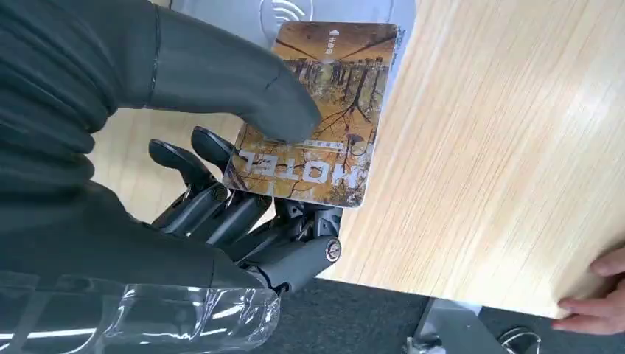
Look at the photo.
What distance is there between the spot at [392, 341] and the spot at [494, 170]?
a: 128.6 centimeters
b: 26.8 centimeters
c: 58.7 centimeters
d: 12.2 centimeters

a

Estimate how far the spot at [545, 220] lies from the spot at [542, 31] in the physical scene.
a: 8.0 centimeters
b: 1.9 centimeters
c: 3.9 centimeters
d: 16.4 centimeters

d

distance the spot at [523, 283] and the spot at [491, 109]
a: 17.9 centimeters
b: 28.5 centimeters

a

